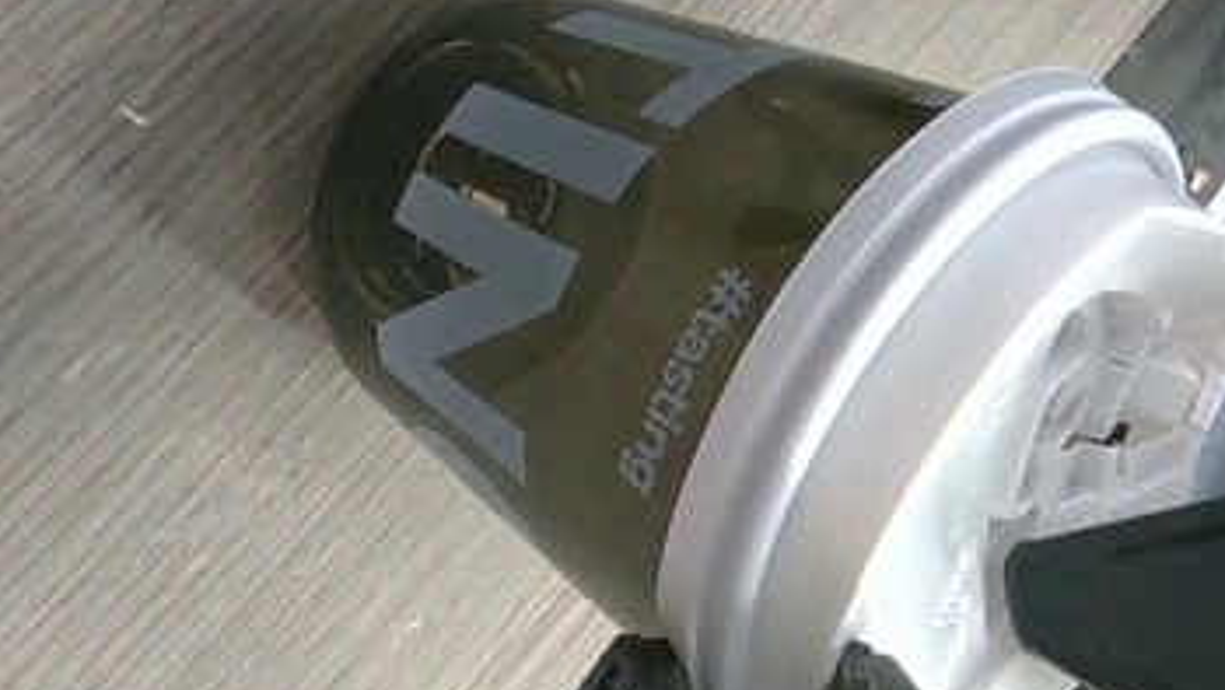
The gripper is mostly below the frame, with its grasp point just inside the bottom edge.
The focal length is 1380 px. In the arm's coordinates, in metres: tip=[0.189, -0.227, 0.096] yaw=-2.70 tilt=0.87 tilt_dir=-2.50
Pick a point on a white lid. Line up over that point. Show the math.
White lid: at (1027, 292)
Going straight down, the gripper lands at: (274, 353)
Error right in the image ≈ 0.020 m
Error up in the image ≈ 0.044 m
Image right, in the arm's axes = (cos(yaw), sin(yaw)) = (cos(-2.70), sin(-2.70)) = (-0.904, -0.427)
Image up, in the arm's axes = (-sin(yaw), cos(yaw)) = (0.427, -0.904)
Move = error right * image right + error up * image up = 0.020 * (-0.904, -0.427) + 0.044 * (0.427, -0.904) = (0.001, -0.048) m
Goal = tip + move = (0.189, -0.227) + (0.001, -0.048) = (0.190, -0.275) m
Distance to move = sqrt(0.001^2 + (-0.048)^2) = 0.048 m
Lined up to begin with (within 0.02 m)? 0.048 >= 0.02, so no
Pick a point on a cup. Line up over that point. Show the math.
Cup: at (775, 327)
Going straight down, the gripper lands at: (274, 353)
Error right in the image ≈ 0.002 m
Error up in the image ≈ 0.042 m
Image right, in the arm's axes = (cos(yaw), sin(yaw)) = (cos(-2.70), sin(-2.70)) = (-0.904, -0.427)
Image up, in the arm's axes = (-sin(yaw), cos(yaw)) = (0.427, -0.904)
Move = error right * image right + error up * image up = 0.002 * (-0.904, -0.427) + 0.042 * (0.427, -0.904) = (0.016, -0.039) m
Goal = tip + move = (0.189, -0.227) + (0.016, -0.039) = (0.205, -0.266) m
Distance to move = sqrt(0.016^2 + (-0.039)^2) = 0.042 m
Lined up to begin with (within 0.02 m)? 0.042 >= 0.02, so no
